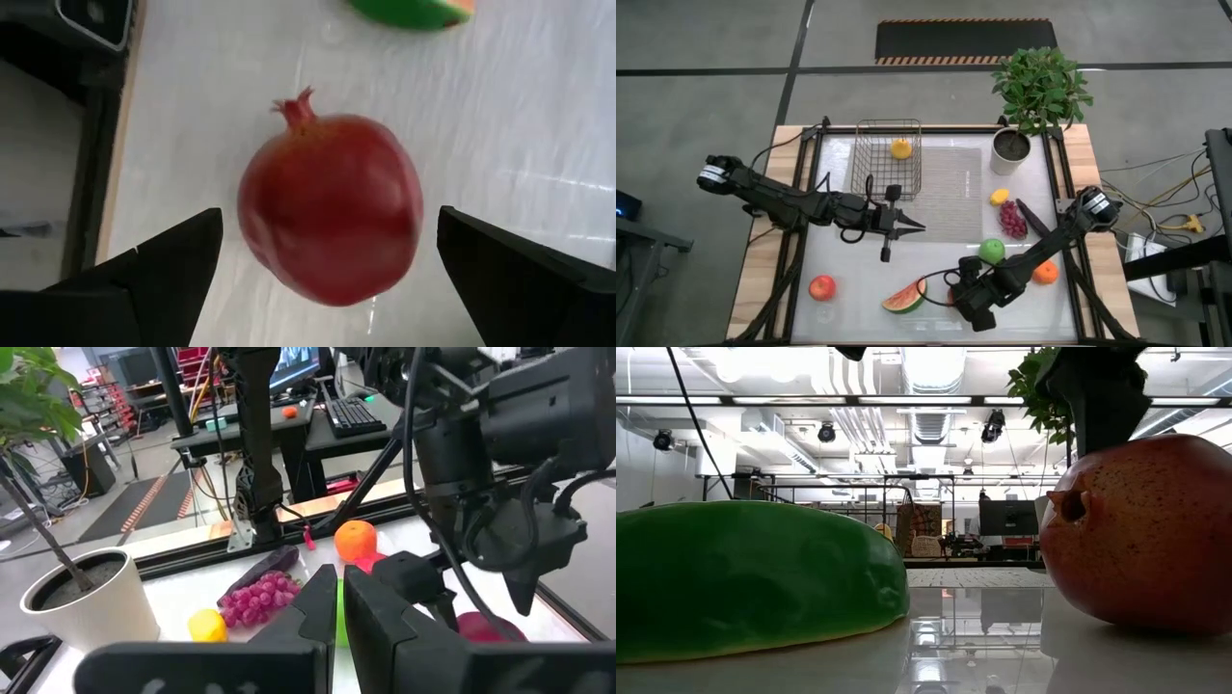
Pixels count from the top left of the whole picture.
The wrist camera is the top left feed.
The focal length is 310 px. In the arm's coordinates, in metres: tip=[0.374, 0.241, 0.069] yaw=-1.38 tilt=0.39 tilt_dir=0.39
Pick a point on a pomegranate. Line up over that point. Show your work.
Pomegranate: at (329, 204)
Spot straight below the gripper: (335, 221)
Offset right in the image: about -0.002 m
Offset up in the image: about 0.005 m
Image right, in the arm's axes = (cos(yaw), sin(yaw)) = (cos(-1.38), sin(-1.38)) = (0.190, -0.982)
Image up, in the arm's axes = (-sin(yaw), cos(yaw)) = (0.982, 0.190)
Move = offset right * image right + offset up * image up = -0.002 * (0.190, -0.982) + 0.005 * (0.982, 0.190) = (0.005, 0.003) m
New position = tip + move = (0.374, 0.241) + (0.005, 0.003) = (0.379, 0.244) m
Length of the move = sqrt(0.005^2 + 0.003^2) = 0.006 m
Lined up before the move (within 0.02 m)? 0.006 < 0.02, so yes
